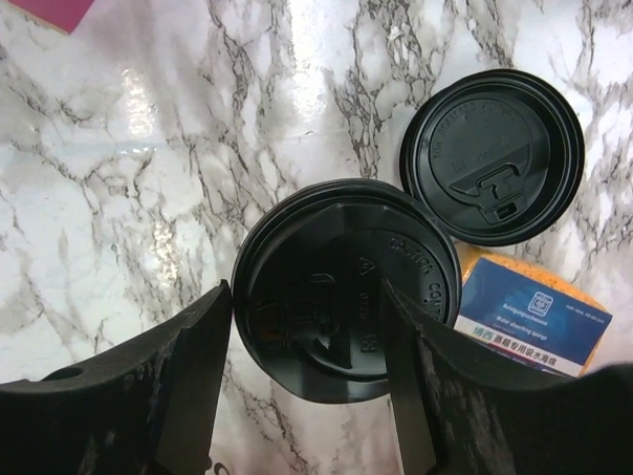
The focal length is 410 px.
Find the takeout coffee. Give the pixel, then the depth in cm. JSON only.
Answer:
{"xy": [329, 261], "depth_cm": 14.7}

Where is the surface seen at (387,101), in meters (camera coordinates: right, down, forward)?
(0.043, -0.083, 0.251)

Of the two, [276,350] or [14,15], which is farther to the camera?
[14,15]

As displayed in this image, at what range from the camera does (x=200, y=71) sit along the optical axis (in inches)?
9.57

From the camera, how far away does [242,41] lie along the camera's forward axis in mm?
241

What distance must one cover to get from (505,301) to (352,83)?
0.16m

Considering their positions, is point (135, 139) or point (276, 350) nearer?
point (276, 350)

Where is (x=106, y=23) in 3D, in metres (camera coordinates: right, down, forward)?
(-0.120, -0.122, 0.235)

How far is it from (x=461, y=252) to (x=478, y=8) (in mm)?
146

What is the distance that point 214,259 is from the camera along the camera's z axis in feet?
0.88

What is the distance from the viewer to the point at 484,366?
76 mm

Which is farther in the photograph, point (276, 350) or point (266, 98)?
point (266, 98)

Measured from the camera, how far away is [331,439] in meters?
0.30

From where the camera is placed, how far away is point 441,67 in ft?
0.82

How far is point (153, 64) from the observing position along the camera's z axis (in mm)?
241

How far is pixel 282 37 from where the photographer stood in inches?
9.49

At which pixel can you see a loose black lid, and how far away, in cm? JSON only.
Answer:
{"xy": [492, 157], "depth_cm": 22.9}

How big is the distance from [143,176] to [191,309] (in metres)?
0.16

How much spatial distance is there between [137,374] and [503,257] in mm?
223
